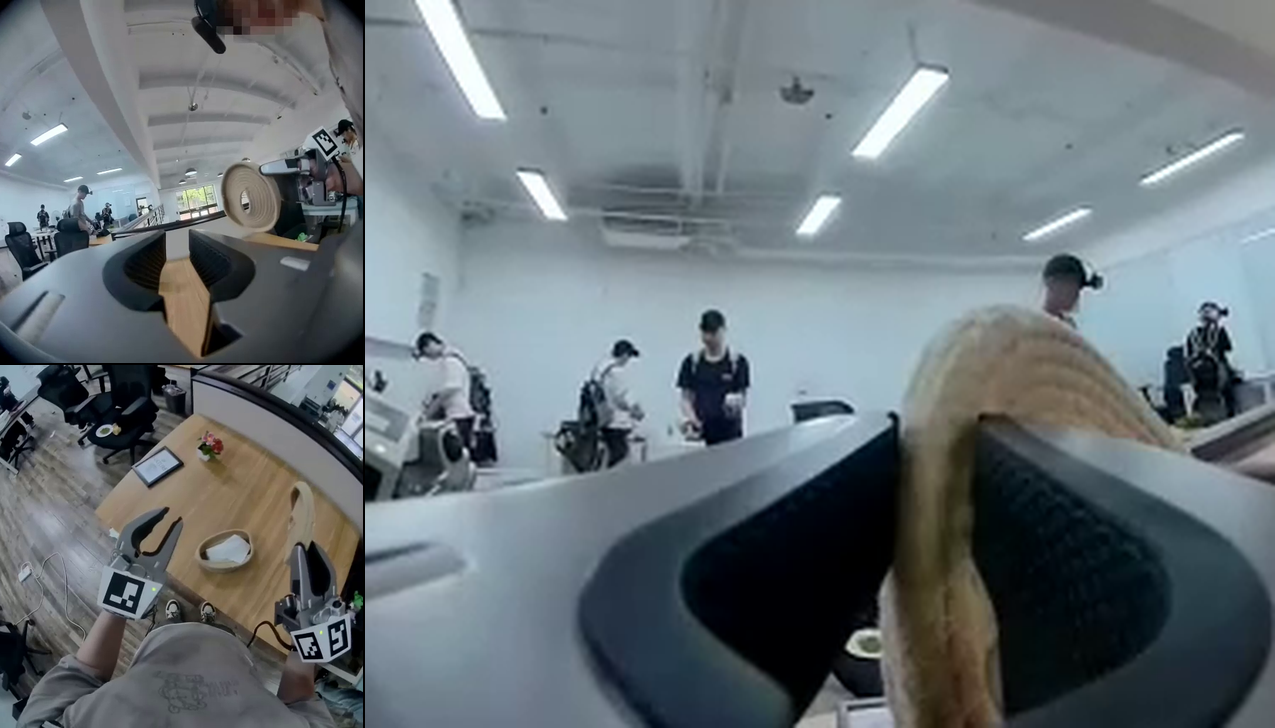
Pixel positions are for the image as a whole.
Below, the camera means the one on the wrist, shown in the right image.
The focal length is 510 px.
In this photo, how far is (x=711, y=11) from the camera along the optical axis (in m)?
2.729

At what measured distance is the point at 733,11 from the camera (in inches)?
107.58

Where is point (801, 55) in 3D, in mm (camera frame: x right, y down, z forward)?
(-224, -2190, 3280)

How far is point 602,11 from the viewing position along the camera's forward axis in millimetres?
2729

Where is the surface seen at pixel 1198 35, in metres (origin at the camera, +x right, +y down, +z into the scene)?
(1.178, -0.962, 1.066)

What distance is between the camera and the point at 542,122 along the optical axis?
4120 millimetres

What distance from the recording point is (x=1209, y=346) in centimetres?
380.0

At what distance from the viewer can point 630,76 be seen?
135.79 inches

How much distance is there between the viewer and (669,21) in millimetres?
2841

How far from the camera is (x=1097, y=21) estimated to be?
41.81 inches

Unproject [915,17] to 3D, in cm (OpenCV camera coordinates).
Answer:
(56.7, -227.0, 281.7)

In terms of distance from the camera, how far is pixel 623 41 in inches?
119.91
